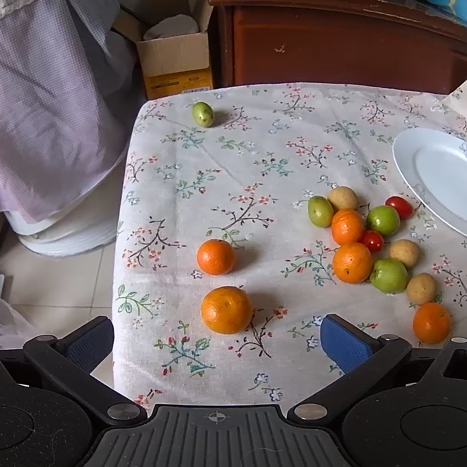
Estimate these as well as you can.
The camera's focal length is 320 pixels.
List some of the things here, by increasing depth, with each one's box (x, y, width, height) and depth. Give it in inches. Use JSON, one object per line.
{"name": "orange fruit", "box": [413, 302, 38, 42], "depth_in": 7.6}
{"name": "orange fruit", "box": [201, 286, 52, 48], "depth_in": 8.1}
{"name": "brown round fruit", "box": [406, 273, 31, 33], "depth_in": 8.3}
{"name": "green fruit", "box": [369, 259, 39, 35], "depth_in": 8.7}
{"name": "orange fruit", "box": [332, 242, 40, 42], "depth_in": 8.9}
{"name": "brown round fruit", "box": [389, 239, 31, 30], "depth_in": 9.2}
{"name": "orange fruit", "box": [196, 239, 40, 36], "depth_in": 9.3}
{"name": "red cherry tomato", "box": [360, 230, 24, 23], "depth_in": 9.7}
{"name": "orange fruit", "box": [331, 209, 33, 36], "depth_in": 9.8}
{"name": "green fruit", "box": [367, 205, 33, 32], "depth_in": 10.0}
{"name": "green fruit", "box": [307, 195, 27, 33], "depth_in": 10.6}
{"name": "red cherry tomato", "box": [384, 196, 30, 24], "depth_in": 10.7}
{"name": "brown round fruit", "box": [327, 186, 31, 25], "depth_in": 10.8}
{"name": "green fruit", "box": [192, 101, 22, 26], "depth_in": 14.5}

